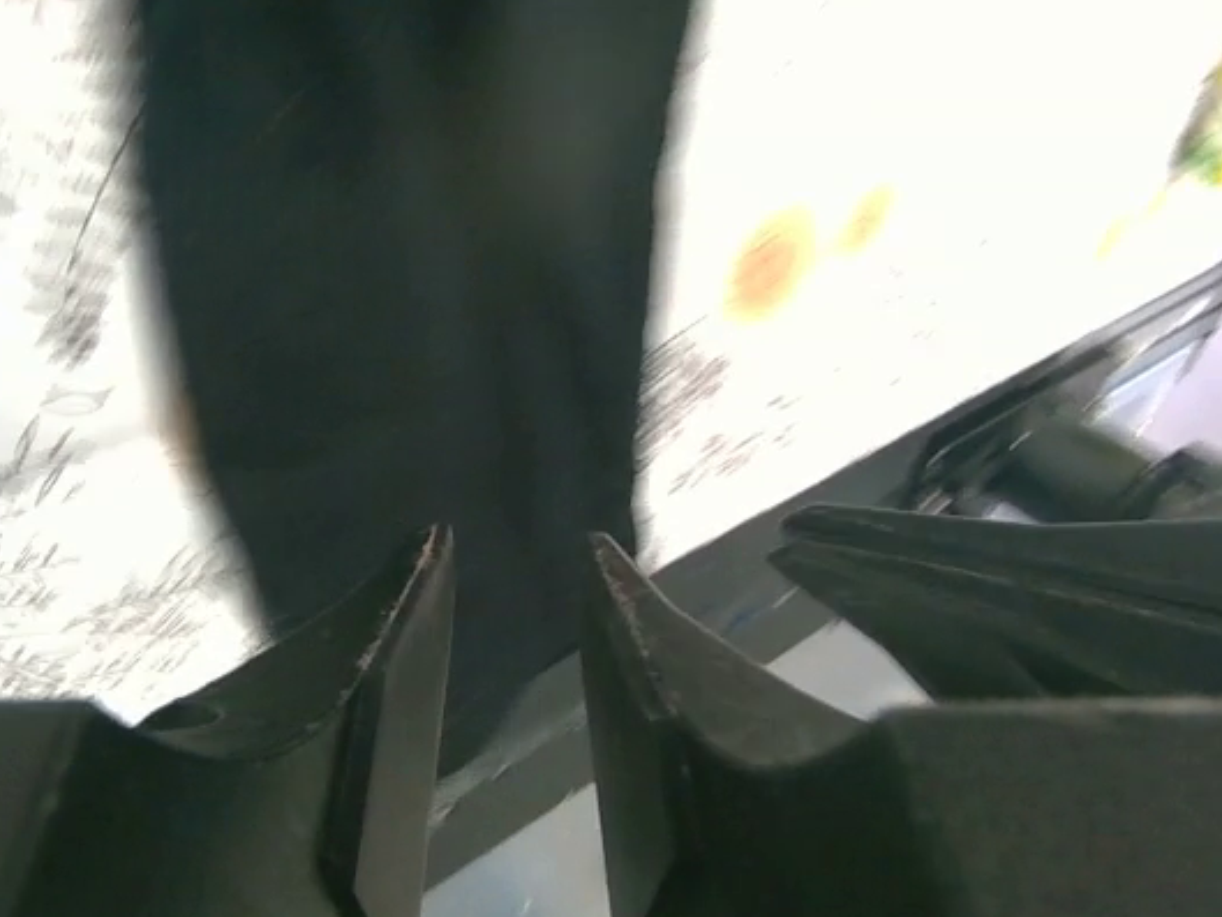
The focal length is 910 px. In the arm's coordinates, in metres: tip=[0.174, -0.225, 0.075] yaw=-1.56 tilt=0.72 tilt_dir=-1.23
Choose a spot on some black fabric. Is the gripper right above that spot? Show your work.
Black fabric: pixel (407, 98)
Spot straight below the gripper: (358, 416)
Gap right in the image ≈ 0.017 m
Gap up in the image ≈ 0.059 m
Image right, in the arm's axes = (cos(yaw), sin(yaw)) = (cos(-1.56), sin(-1.56)) = (0.011, -1.000)
Image up, in the arm's axes = (-sin(yaw), cos(yaw)) = (1.000, 0.011)
Move = gap right * image right + gap up * image up = 0.017 * (0.011, -1.000) + 0.059 * (1.000, 0.011) = (0.059, -0.016) m
New position = tip + move = (0.174, -0.225) + (0.059, -0.016) = (0.233, -0.241) m
Length of the move = sqrt(0.059^2 + (-0.016)^2) = 0.061 m
Lined up (within 0.02 m)? 0.061 >= 0.02, so no
